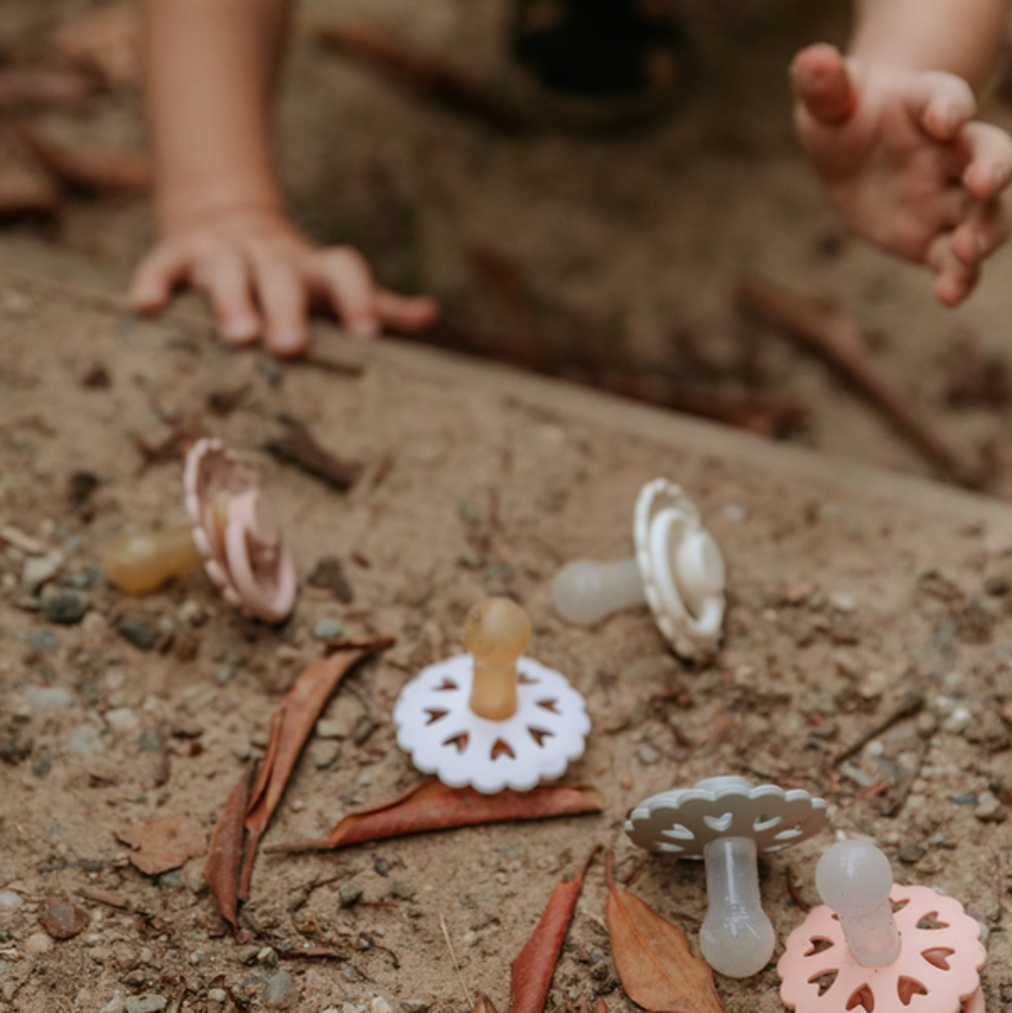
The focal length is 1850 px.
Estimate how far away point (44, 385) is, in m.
0.46
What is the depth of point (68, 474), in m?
0.44
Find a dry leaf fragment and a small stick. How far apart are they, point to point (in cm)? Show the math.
Dry leaf fragment: at (454, 811), depth: about 38.2 cm
Small stick: at (854, 366), depth: about 55.4 cm
Gap across the image: about 15.5 cm
Depth gap = 55.4 - 38.2 = 17.2 cm
Straight-line distance = sqrt(gap across the image^2 + depth gap^2) = sqrt(15.5^2 + 17.2^2) = 23.2 cm
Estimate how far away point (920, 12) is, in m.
0.46
